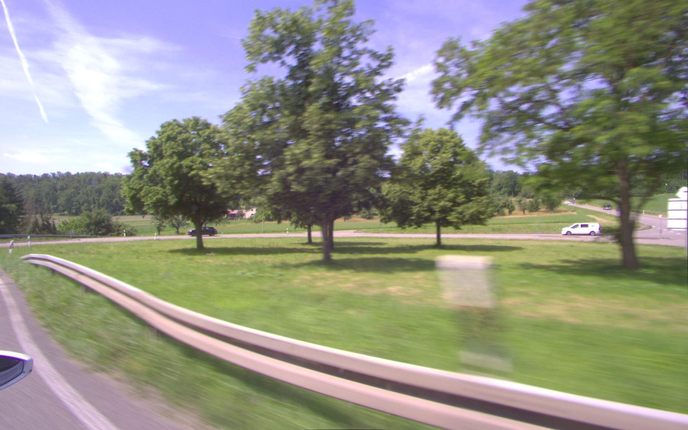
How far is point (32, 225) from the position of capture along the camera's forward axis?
56.3m

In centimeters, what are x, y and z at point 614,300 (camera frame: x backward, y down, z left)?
(-936, 201, -718)

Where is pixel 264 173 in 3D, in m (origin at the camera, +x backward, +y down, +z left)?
(-17.12, -2.23, 3.86)

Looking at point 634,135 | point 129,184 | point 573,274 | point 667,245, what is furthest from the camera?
point 667,245

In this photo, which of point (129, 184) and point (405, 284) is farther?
point (129, 184)

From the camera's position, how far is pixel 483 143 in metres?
15.0

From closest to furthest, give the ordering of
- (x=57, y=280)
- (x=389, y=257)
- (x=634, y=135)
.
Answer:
(x=57, y=280)
(x=634, y=135)
(x=389, y=257)

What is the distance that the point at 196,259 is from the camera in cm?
2019

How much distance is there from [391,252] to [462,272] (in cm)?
1449

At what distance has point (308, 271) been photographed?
15191 millimetres

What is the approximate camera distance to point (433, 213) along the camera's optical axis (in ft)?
118

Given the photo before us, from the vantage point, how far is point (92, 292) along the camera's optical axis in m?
6.68

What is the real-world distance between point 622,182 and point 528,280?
713 centimetres

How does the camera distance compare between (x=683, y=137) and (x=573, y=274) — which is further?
(x=573, y=274)

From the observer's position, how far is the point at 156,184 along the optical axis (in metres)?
26.7

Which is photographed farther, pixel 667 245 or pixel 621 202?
pixel 667 245

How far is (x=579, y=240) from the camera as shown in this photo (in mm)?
50698

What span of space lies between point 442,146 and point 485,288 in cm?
2548

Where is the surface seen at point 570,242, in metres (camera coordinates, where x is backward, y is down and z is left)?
(-47.33, 2.70, -30.40)

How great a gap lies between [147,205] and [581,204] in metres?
26.8

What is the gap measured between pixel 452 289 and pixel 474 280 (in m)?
2.05

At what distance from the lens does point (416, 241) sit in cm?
4943

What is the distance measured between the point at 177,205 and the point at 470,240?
41383mm
